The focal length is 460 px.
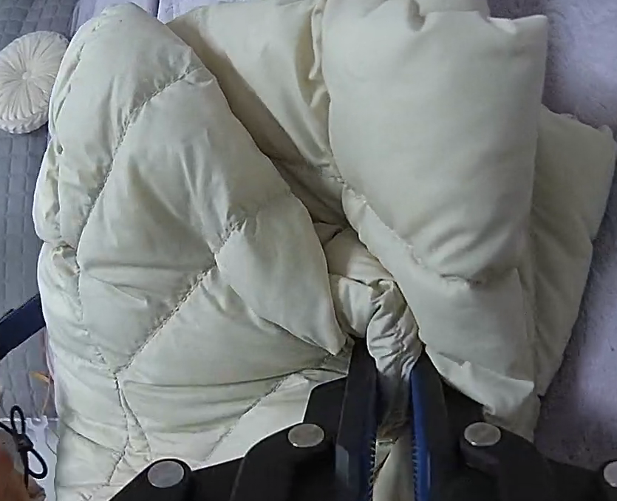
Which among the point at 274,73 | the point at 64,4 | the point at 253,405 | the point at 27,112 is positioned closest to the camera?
the point at 274,73

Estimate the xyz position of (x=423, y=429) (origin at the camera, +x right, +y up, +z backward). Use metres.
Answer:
(0.020, -0.034, -0.079)

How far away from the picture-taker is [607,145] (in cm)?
7.6

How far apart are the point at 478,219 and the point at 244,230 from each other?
61 millimetres

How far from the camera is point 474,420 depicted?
0.081 meters

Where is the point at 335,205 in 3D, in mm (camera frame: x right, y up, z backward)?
(7, 12, -119)

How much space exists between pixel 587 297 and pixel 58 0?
2.031 metres

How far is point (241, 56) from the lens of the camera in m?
0.120

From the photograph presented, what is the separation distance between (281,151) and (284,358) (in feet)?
0.185

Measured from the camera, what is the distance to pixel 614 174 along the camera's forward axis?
7.9 centimetres

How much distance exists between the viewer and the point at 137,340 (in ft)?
0.474

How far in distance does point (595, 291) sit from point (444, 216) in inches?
1.49

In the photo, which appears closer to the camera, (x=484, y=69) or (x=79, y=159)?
(x=484, y=69)

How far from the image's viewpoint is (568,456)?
82 millimetres

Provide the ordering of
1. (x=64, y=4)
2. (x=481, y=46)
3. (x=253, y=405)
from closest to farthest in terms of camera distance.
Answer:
(x=481, y=46) → (x=253, y=405) → (x=64, y=4)

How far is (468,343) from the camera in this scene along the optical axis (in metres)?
0.084

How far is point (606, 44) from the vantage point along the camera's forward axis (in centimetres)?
7.7

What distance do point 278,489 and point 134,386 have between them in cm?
10.6

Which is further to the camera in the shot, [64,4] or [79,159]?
[64,4]

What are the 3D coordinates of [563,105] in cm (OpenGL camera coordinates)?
(5.7, 3.3, -8.8)

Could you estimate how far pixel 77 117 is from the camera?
0.138 meters

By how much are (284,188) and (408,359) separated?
2.17 inches
